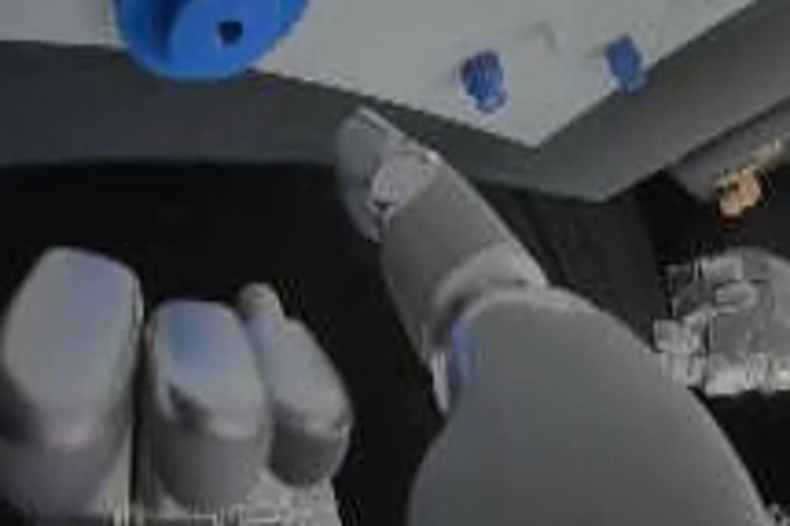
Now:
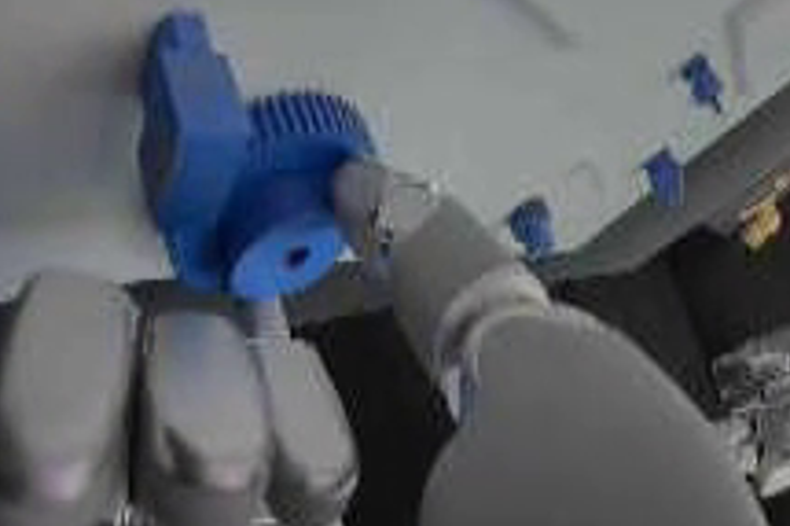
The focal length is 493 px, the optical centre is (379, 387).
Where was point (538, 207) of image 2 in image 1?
[490, 62]
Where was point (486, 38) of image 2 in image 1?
out of view
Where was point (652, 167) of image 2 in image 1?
[612, 53]
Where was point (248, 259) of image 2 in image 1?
[184, 20]
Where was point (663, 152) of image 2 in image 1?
[624, 40]
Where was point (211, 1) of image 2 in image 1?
out of view
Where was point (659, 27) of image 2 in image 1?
out of view
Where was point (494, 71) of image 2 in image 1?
out of view
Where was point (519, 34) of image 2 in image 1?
out of view
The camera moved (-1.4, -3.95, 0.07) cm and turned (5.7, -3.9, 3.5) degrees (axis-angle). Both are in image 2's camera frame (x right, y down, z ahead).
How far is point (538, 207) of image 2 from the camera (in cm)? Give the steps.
Same point in image 1: (490, 62)
Lens distortion: too large to triangulate
Depth by eye ≈ 23.2 cm
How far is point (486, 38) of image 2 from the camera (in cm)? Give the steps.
Same point in image 1: out of view, so can't triangulate
Depth by eye ≈ 11.7 cm
